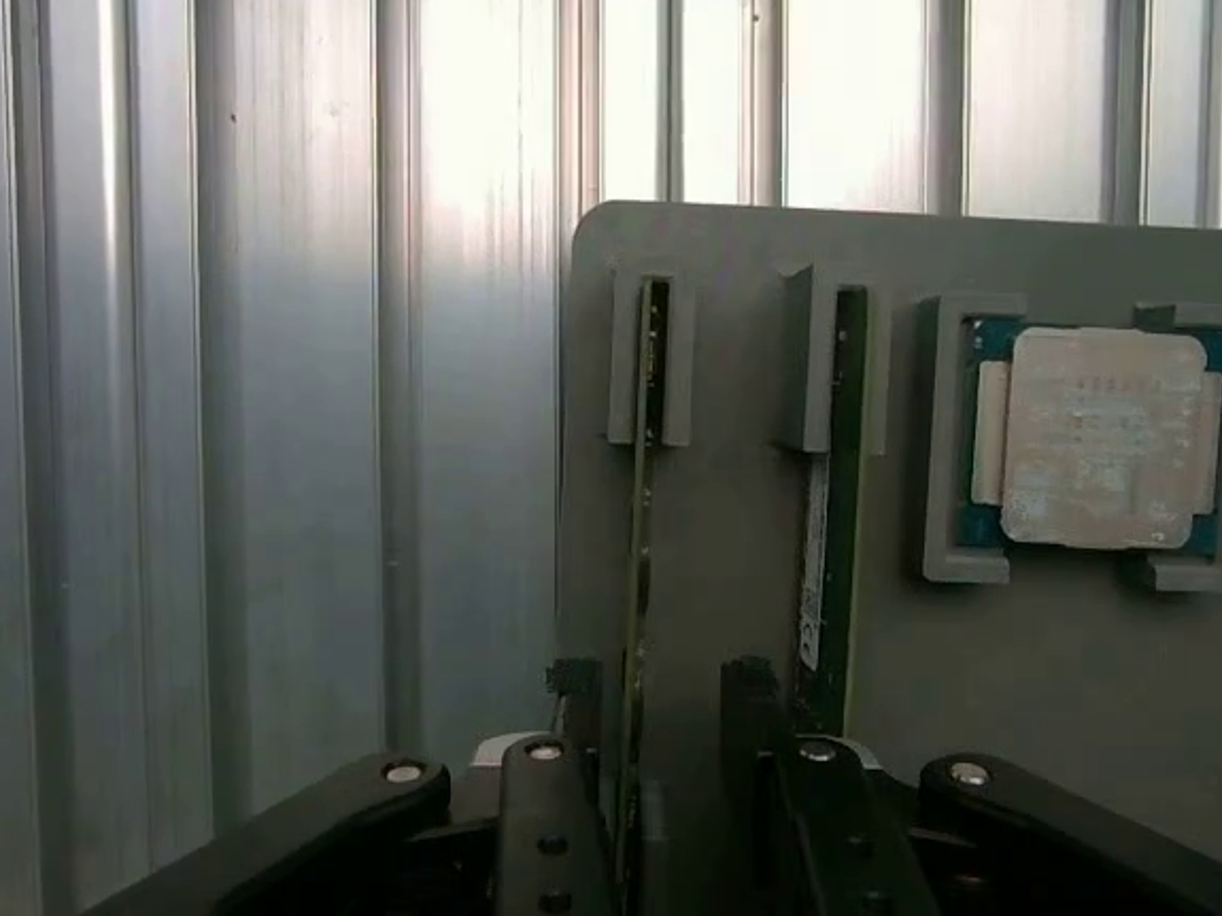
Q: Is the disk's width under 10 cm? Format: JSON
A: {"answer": null}
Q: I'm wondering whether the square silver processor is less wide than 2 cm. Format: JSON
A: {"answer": false}
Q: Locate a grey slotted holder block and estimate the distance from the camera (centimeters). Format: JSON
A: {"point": [755, 598], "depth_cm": 17.8}
